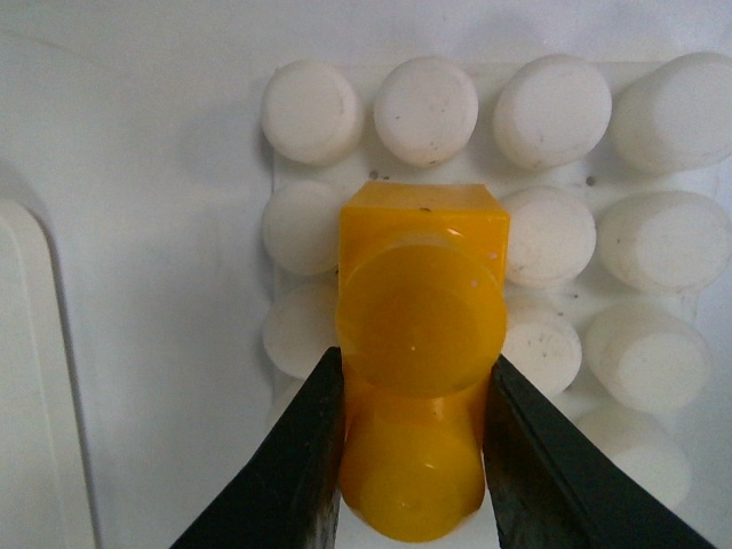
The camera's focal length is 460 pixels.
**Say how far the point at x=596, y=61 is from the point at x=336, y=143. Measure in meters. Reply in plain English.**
A straight line from the point at x=596, y=61 to the point at x=336, y=143 would be 0.080 m long.

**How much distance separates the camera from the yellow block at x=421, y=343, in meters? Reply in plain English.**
Seen from the camera, the yellow block at x=421, y=343 lies at a depth of 0.077 m.

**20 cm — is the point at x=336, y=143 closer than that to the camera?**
Yep.

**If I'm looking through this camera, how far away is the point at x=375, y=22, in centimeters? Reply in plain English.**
The camera is separated from the point at x=375, y=22 by 14.1 cm.

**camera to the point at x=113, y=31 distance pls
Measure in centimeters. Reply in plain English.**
Looking through the camera, the point at x=113, y=31 is about 15.7 cm away.

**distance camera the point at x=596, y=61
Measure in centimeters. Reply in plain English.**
From the lens, the point at x=596, y=61 is about 13.3 cm away.

